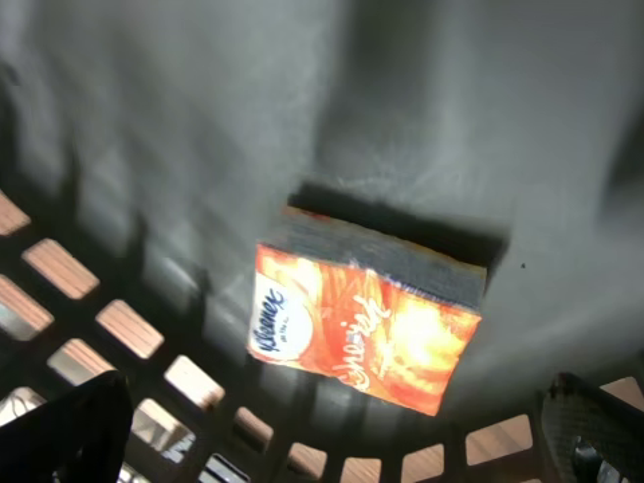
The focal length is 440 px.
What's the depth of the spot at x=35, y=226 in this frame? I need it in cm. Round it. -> The camera is 17 centimeters from the spot at x=35, y=226.
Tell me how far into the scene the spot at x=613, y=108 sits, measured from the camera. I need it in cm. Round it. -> Estimated at 11 centimeters.
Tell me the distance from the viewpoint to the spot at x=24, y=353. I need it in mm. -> Depth: 151 millimeters.
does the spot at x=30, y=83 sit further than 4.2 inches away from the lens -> Yes
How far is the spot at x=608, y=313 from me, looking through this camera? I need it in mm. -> Around 138 millimeters.
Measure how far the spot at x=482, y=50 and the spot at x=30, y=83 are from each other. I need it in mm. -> ~157 millimeters
